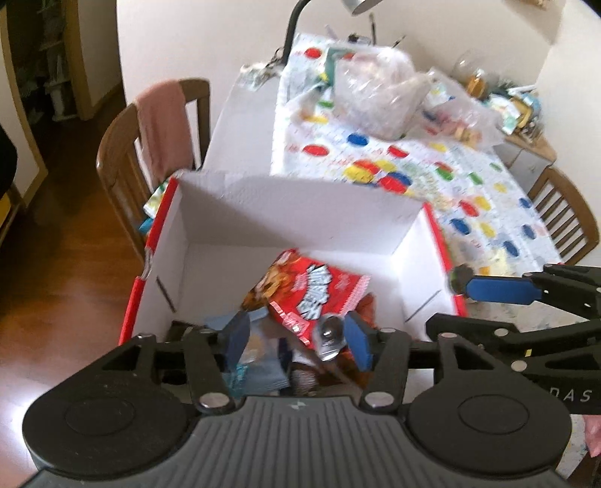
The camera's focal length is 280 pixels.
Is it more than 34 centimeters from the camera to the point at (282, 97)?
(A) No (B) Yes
B
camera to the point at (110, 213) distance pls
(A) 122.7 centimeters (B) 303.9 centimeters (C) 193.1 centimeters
A
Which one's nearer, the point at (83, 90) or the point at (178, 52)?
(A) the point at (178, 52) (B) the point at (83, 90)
A
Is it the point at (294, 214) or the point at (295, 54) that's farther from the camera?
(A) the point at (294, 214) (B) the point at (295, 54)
B
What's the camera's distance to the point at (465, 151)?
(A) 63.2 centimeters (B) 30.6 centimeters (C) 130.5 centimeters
A
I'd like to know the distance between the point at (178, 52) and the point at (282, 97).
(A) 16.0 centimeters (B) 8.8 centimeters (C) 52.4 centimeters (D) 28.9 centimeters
C
